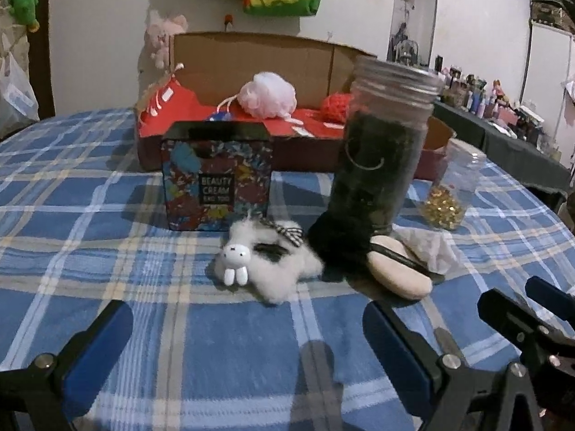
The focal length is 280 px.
Would `dist(the pink bath pouf located at (269, 94)) < dist(the tall dark jar located at (383, 143))` evaluate to true, with dist measured from the camera?

no

With depth measured from the camera, does `depth(the pink bath pouf located at (269, 94)) < depth(the tall dark jar located at (383, 143))` hold?

no

Cropping steadily from the left border, which object starts losing pixels first: the pink bath pouf located at (269, 94) or the tall dark jar located at (383, 143)?

the pink bath pouf

